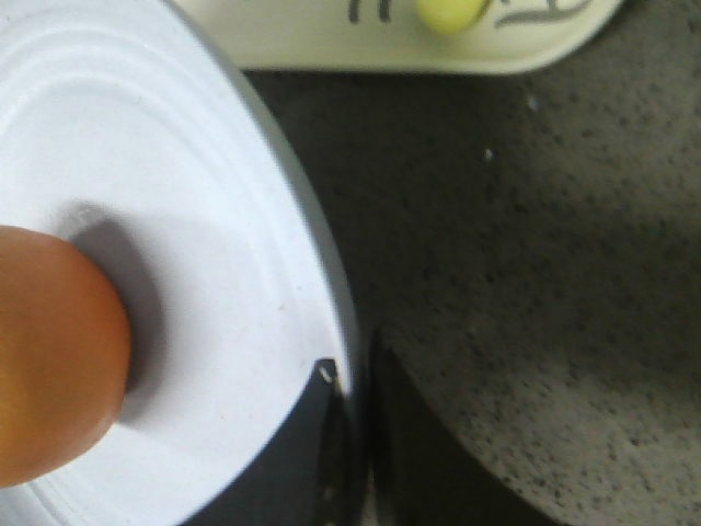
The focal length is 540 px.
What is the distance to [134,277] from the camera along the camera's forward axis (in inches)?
6.69

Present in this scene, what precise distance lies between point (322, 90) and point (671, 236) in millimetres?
127

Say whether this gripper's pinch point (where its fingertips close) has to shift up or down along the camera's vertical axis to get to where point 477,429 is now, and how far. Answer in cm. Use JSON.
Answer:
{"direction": "down", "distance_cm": 3.1}

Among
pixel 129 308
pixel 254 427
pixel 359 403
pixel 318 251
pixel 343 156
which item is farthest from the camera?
pixel 343 156

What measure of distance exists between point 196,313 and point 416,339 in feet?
0.27

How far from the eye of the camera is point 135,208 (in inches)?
6.49

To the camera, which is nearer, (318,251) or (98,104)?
(318,251)

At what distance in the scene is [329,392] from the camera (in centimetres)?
9.6

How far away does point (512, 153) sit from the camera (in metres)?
0.17

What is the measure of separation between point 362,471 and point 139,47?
0.403ft

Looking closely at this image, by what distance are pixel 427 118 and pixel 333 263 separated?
0.290 ft

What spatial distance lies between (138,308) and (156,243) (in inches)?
0.92

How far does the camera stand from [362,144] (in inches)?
7.87

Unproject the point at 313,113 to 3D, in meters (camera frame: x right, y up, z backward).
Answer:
(-0.013, 0.053, -0.210)

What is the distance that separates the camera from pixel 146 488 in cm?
18.0

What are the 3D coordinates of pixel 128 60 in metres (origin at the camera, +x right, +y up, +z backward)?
(-0.061, 0.053, -0.152)

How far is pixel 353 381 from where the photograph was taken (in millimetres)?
98

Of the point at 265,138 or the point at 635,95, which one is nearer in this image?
the point at 265,138

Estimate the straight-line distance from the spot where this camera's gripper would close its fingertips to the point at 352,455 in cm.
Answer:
2.6

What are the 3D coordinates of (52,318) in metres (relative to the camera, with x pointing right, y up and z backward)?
(-0.080, -0.018, -0.147)

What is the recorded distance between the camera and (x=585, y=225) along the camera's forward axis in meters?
0.17

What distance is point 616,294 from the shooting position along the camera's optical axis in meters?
0.16

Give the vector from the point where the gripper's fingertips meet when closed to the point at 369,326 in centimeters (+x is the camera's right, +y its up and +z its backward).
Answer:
(0.6, 0.3, -9.1)

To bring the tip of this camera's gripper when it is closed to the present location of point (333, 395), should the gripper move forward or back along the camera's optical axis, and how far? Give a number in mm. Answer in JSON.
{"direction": "back", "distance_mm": 22}

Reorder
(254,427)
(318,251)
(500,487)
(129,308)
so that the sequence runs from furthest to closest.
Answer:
(129,308)
(254,427)
(318,251)
(500,487)

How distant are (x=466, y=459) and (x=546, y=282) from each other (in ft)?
0.36

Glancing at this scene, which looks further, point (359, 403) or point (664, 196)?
point (664, 196)
